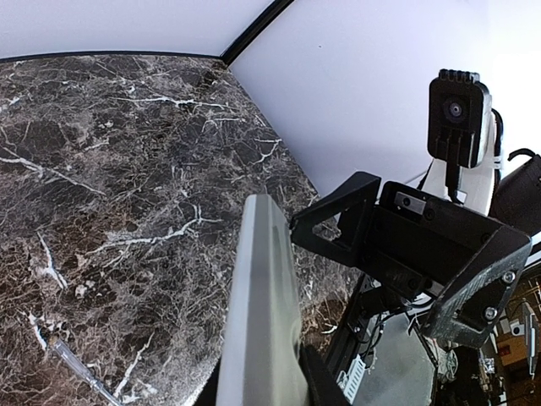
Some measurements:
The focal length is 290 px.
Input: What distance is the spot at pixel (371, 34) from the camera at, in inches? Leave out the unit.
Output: 24.3
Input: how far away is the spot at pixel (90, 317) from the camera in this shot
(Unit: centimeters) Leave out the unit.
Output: 26.1
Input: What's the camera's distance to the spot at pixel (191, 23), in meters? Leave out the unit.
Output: 0.578
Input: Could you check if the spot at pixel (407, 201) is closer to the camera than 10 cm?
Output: No
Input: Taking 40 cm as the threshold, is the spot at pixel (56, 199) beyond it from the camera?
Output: No
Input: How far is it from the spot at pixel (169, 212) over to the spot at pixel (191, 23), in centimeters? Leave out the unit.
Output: 47.1
